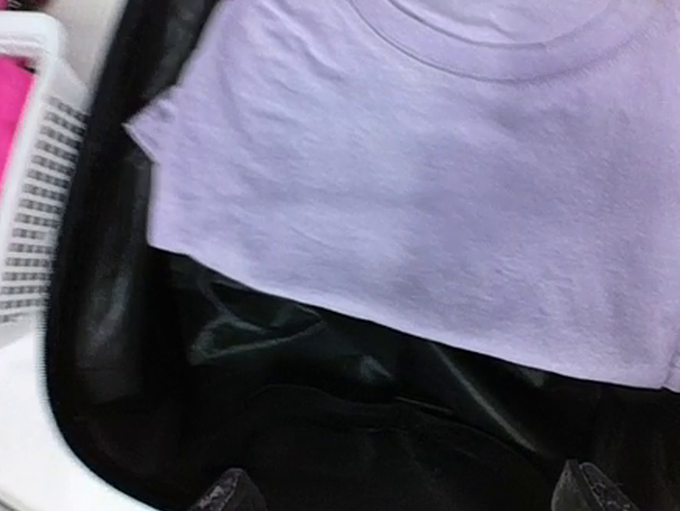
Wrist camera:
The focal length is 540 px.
Compared with the jaws, the purple cloth @ (503, 170) is further to the right in the image.
Considering only the image's vertical axis, the way the luggage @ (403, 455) lies from the purple cloth @ (503, 170) is down.
